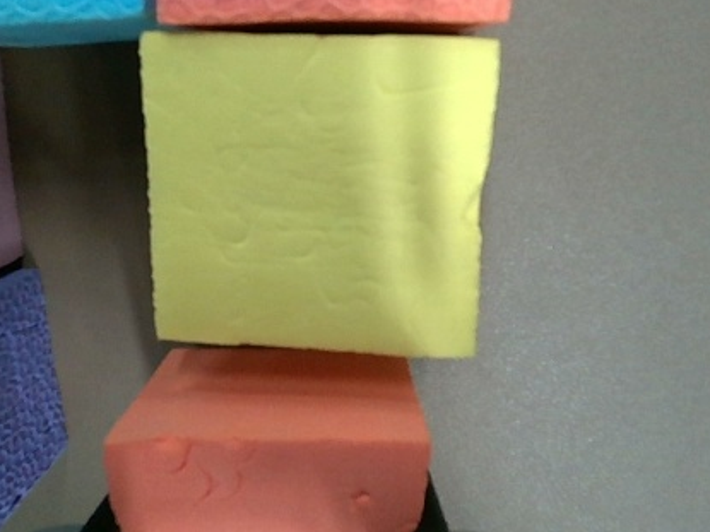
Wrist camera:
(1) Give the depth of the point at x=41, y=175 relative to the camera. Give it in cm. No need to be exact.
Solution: About 18 centimetres.
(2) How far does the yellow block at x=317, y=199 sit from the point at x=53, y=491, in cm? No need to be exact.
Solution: About 16 centimetres.
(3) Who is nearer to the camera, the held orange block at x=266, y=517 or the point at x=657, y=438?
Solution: The held orange block at x=266, y=517.
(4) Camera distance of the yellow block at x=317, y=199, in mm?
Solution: About 118 millimetres.
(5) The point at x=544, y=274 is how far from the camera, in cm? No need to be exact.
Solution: About 18 centimetres.
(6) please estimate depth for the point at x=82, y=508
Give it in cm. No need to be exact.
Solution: About 21 centimetres.
